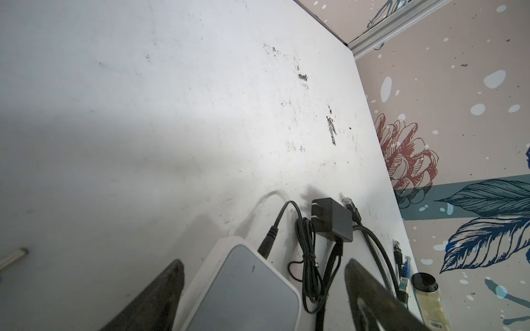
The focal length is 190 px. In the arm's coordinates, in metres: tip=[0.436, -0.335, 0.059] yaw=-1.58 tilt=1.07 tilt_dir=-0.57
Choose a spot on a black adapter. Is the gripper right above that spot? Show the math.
Black adapter: at (330, 215)
Where the gripper would land: (214, 261)
Gap right in the image ≈ 0.119 m
Gap up in the image ≈ 0.033 m
Image right, in the arm's axes = (cos(yaw), sin(yaw)) = (cos(-1.58), sin(-1.58)) = (-0.009, -1.000)
Image up, in the arm's axes = (-sin(yaw), cos(yaw)) = (1.000, -0.009)
Move = gap right × image right + gap up × image up = 0.119 × (-0.009, -1.000) + 0.033 × (1.000, -0.009) = (0.032, -0.119) m
New position = tip + move = (0.436, -0.335) + (0.032, -0.119) = (0.468, -0.454) m
Length of the move = √(0.032² + (-0.119)²) = 0.123 m
Lined up (within 0.02 m)? 0.123 ≥ 0.02, so no
